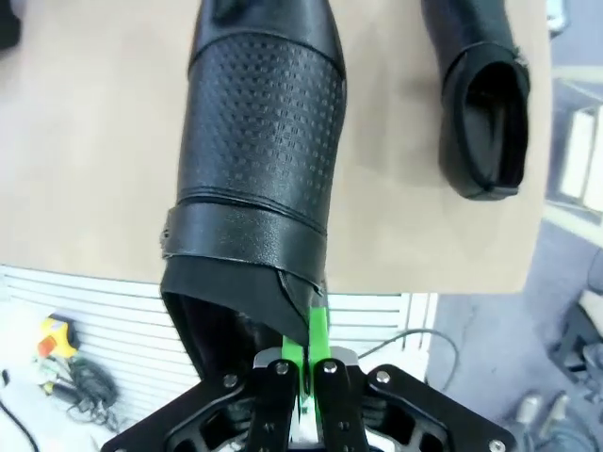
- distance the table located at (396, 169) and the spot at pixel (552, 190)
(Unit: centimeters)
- Straight-line distance, the table located at (396, 169) to the spot at pixel (552, 190): 113.3 centimetres.
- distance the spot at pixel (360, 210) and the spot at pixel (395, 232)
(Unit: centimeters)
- Straight-line distance, the spot at pixel (360, 210) to the spot at pixel (395, 232): 4.5 centimetres.
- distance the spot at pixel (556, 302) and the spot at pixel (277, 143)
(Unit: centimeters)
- Straight-line distance, the spot at pixel (556, 302) to the spot at pixel (277, 143): 174.9 centimetres.
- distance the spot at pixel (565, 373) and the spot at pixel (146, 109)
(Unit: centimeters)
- Straight-line distance, the spot at pixel (565, 373) to the spot at pixel (146, 109): 199.6 centimetres.
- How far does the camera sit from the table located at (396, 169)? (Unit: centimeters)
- The picture puts the table located at (396, 169) at a depth of 33.3 centimetres.
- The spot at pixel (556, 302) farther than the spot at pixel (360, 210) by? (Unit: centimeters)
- The range offset of the spot at pixel (556, 302) beyond the spot at pixel (360, 210) is 95.9 centimetres.
